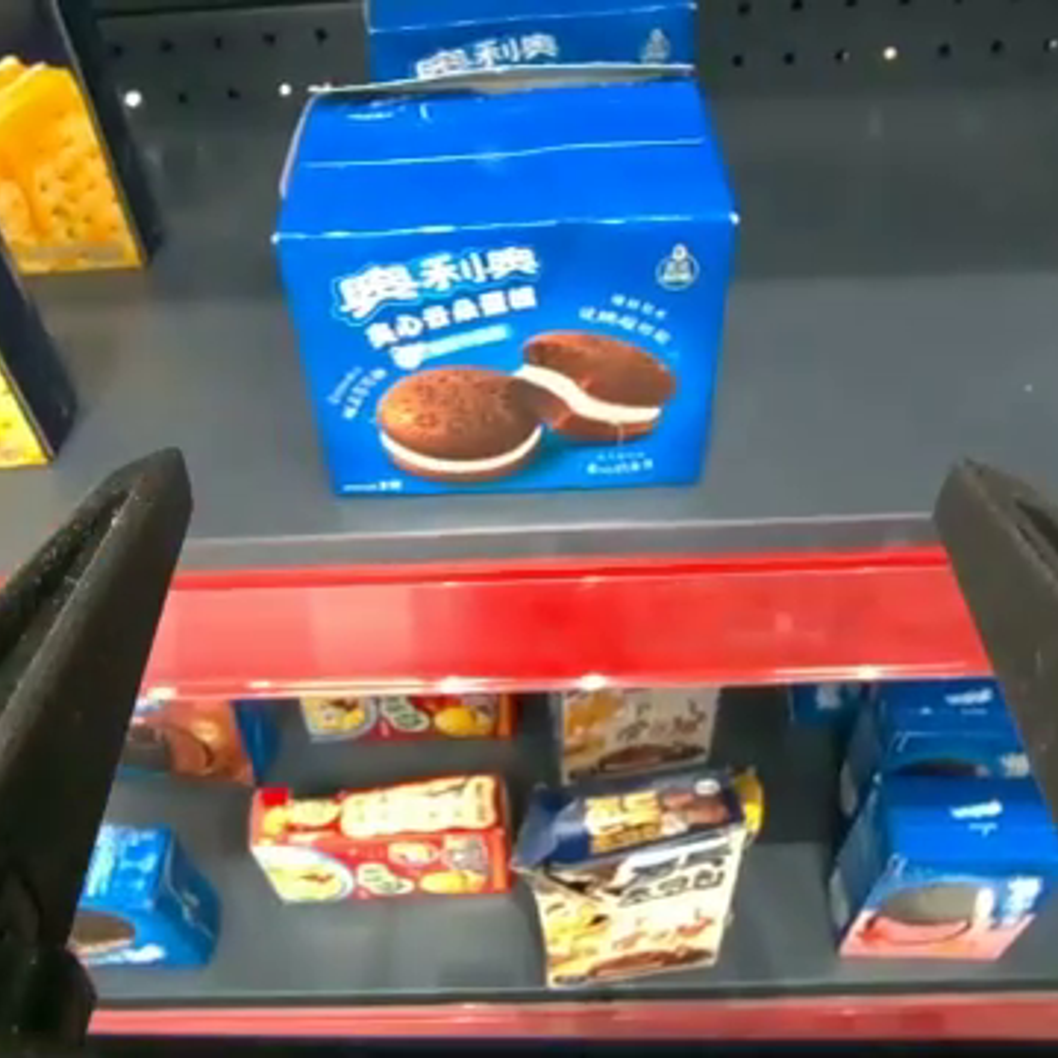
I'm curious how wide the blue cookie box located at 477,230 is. 102 mm.
